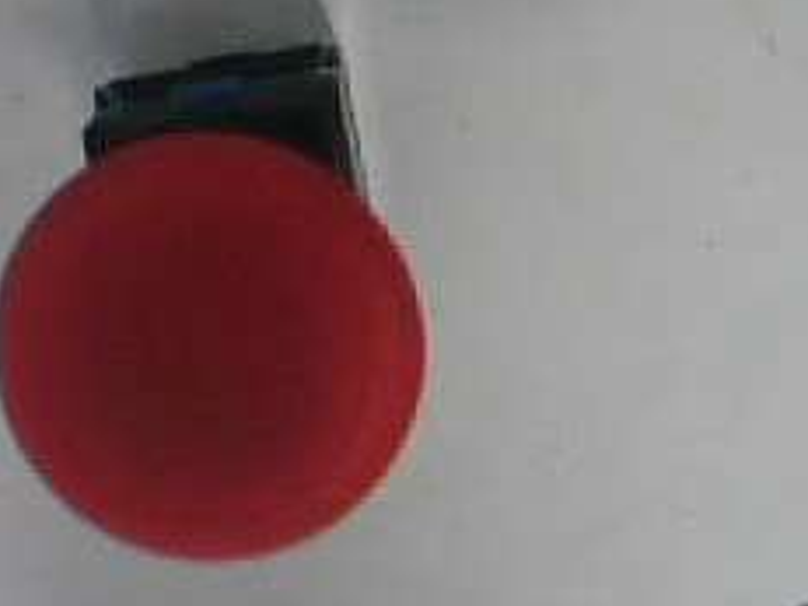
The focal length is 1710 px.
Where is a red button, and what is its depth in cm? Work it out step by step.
Location: (211, 327)
Edge pixels: (211, 134), (211, 558)
Apparent size = 558 − 134 = 424 px
Physical size ≈ 3.8 cm
Distance from the camera = focal length × physical size / apparent size = 1710 × 3.8 / 424 = 15.3 cm
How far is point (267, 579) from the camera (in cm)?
23.4
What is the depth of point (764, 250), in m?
0.221
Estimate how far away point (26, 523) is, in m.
0.233
